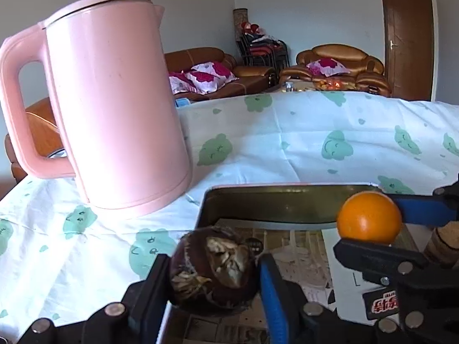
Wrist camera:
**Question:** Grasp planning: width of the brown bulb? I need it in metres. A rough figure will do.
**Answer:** 0.04 metres

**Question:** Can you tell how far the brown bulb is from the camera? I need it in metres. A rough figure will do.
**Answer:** 0.10 metres

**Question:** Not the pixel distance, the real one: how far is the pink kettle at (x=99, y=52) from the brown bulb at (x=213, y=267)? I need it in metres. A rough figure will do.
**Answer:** 0.20 metres

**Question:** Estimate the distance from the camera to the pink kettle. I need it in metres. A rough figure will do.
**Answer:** 0.18 metres

